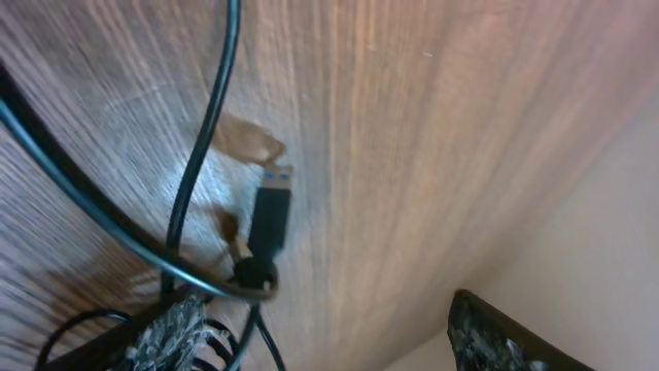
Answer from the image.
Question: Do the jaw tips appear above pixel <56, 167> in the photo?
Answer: No.

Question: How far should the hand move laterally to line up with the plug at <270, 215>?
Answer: Left: 2.8cm.

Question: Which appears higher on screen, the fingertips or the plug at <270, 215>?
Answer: The plug at <270, 215>.

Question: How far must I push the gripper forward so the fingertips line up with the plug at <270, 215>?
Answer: 6.7cm.

